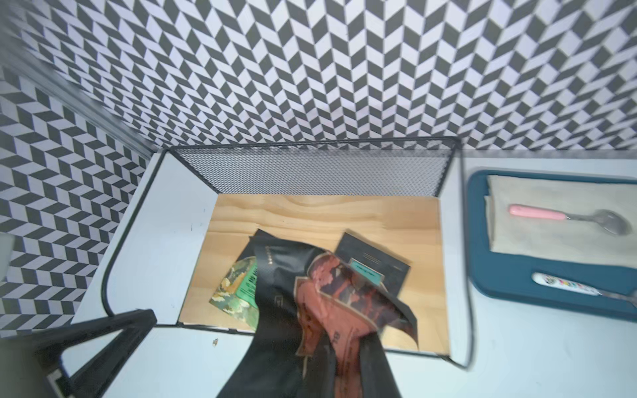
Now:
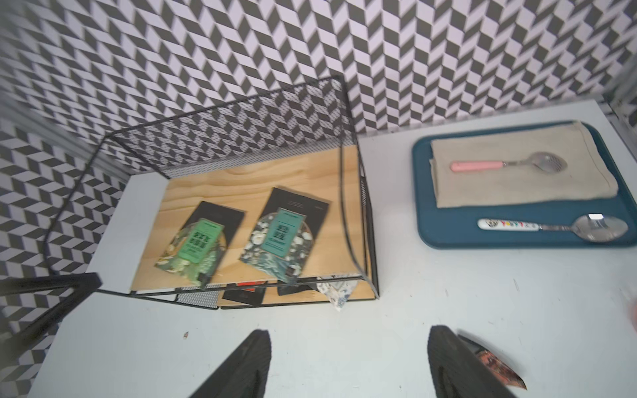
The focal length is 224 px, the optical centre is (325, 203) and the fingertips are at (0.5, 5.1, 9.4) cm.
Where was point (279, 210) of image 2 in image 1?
[352, 261]
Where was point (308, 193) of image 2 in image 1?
[385, 247]
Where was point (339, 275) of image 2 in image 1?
[423, 352]
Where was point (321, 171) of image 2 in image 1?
[398, 222]
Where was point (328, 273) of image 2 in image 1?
[411, 349]
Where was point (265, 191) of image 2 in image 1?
[334, 232]
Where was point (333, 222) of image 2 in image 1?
[415, 288]
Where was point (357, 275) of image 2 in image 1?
[442, 355]
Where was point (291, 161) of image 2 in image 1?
[362, 200]
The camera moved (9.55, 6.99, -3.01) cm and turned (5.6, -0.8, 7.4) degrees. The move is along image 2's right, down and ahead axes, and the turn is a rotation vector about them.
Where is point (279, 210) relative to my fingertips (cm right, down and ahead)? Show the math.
Match in image 1: (352, 261)
Lens distortion: small
Corrected for the turn = (352, 261) rotated by (-5.6, 0.8, -7.4) degrees = (365, 281)
Shift in x = 365 - 279 = 86 px
Pixels from centre = 365 - 325 = 40 px
Depth = (focal length * move right - pixels from centre * move ahead) / shift = (224 * 9.55 - 40 * (-3.01)) / 86 = (2139.2 - (-120.4)) / 86 = 2259.6 / 86 = 26.3 cm
Right of the camera: about -5.3 cm
Down from the camera: about 0.7 cm
From the fingertips = (right, down, depth) - fingertips = (-5.3, 0.7, 26.3) - (0.5, 5.1, 9.4) = (-5.8, -4.4, 16.9) cm
If I closed now, would that point be between the fingertips? no
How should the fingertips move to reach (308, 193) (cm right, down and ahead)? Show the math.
Match in image 1: (385, 247)
Lens distortion: small
Corrected for the turn = (385, 247) rotated by (-5.6, 0.8, -7.4) degrees = (397, 262)
Shift in x = 397 - 308 = 89 px
Pixels from centre = 397 - 325 = 72 px
Depth = (focal length * move right - pixels from centre * move ahead) / shift = (224 * 9.55 - 72 * (-3.01)) / 89 = (2139.2 - (-216.72)) / 89 = 2355.92 / 89 = 26.5 cm
Right of the camera = (x - centre x) * depth / focal length = (308 - 325) * 26.5 / 224 = -2.0 cm
Down from the camera = (y - centre y) * depth / focal length = (193 - 203) * 26.5 / 224 = -1.2 cm
From the fingertips = (right, down, depth) - fingertips = (-2.0, -1.2, 26.5) - (0.5, 5.1, 9.4) = (-2.5, -6.3, 17.1) cm
If I closed now, would that point be between the fingertips? no
